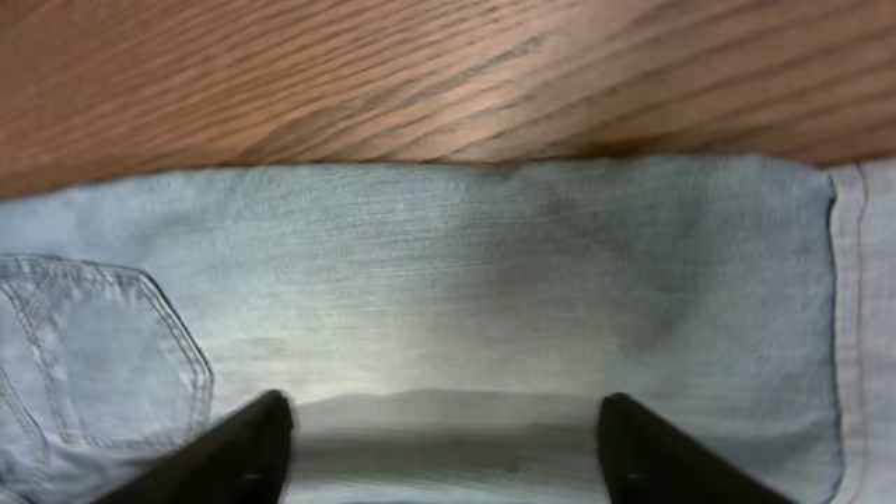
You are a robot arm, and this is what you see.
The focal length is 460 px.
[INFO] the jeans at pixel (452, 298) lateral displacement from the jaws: 3mm to the right.
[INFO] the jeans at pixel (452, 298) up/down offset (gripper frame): 36mm down.
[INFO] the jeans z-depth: 208mm.
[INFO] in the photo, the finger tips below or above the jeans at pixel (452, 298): Below.
